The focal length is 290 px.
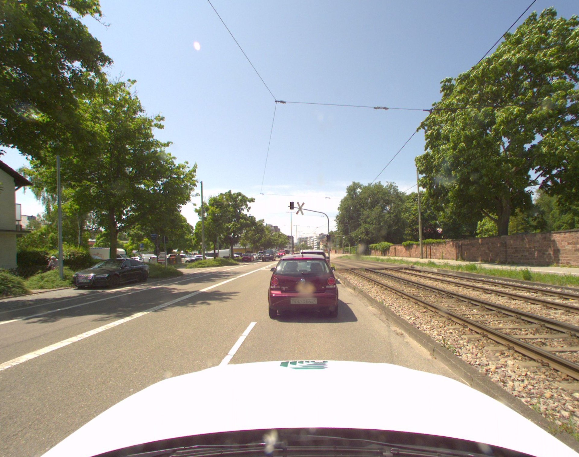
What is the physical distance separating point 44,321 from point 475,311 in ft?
34.0

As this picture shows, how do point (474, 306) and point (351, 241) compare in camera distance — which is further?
point (351, 241)

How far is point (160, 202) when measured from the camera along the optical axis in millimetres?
22088

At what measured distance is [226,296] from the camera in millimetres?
9857

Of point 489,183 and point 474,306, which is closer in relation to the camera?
point 474,306

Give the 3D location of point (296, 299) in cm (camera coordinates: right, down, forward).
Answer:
(15, 152, 620)

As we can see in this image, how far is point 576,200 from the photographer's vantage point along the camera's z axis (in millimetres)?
19670

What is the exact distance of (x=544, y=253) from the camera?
680 inches

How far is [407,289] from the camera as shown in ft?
37.0

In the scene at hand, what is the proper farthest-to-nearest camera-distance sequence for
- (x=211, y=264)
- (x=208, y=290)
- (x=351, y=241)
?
1. (x=351, y=241)
2. (x=211, y=264)
3. (x=208, y=290)

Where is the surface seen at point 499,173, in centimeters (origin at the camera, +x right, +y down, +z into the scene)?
(1308, -339, 1805)

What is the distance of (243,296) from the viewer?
10.1 meters

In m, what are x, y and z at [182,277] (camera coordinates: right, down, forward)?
(-7.49, 3.45, 20.80)

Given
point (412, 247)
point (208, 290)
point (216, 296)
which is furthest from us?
point (412, 247)

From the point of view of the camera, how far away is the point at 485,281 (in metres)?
12.3

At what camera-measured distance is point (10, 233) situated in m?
19.2

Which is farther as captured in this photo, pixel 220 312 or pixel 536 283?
pixel 536 283

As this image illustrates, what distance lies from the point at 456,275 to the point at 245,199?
4065 cm

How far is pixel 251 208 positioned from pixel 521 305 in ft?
153

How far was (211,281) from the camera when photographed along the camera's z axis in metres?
15.6

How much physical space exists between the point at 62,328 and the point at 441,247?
32.5 m

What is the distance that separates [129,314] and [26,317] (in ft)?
9.64

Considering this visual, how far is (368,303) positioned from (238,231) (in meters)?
43.3
